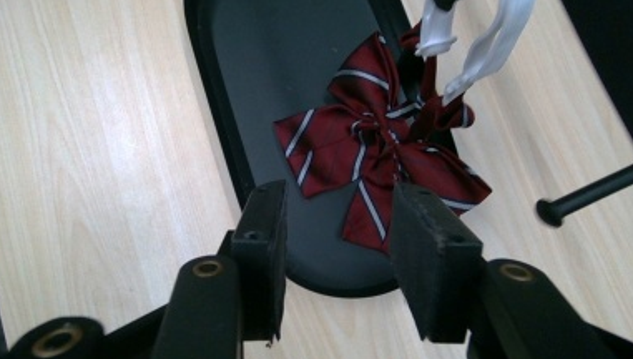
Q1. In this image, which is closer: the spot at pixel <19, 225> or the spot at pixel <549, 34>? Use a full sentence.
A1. Comparing how far the spot at pixel <19, 225> and the spot at pixel <549, 34> are from the camera, the nearer is the spot at pixel <19, 225>.

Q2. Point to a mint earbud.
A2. I can't spot any mint earbud.

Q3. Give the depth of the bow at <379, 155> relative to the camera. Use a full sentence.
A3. Along the camera's viewing axis, the bow at <379, 155> is 10.1 inches out.

